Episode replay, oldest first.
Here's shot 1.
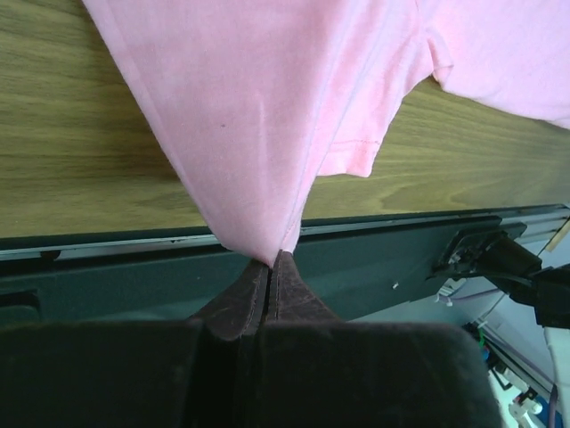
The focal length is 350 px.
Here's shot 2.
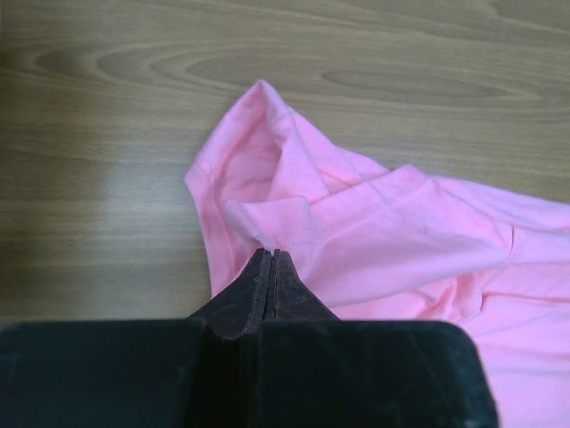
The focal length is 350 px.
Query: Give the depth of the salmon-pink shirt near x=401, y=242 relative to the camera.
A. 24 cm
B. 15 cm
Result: A.
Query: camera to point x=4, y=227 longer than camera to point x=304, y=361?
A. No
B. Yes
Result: B.
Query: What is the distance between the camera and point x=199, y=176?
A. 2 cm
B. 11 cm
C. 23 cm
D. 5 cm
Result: C.
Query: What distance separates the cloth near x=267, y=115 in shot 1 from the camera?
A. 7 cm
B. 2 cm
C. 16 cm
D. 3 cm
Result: C.
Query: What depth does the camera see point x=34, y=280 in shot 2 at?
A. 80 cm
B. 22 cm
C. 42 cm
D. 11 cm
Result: B.
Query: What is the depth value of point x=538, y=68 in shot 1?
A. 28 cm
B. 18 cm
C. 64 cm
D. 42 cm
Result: A.
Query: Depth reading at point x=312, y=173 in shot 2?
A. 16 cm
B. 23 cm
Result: B.
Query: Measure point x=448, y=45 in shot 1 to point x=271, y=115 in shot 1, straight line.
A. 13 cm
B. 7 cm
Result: A.
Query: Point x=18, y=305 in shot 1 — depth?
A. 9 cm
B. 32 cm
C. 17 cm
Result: C.
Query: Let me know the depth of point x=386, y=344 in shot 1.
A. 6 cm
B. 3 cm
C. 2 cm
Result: B.
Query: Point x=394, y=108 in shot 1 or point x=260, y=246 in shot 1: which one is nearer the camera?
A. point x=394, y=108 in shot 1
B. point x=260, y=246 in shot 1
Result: B.
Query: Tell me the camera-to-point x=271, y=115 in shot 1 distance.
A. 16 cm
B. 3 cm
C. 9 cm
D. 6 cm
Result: A.
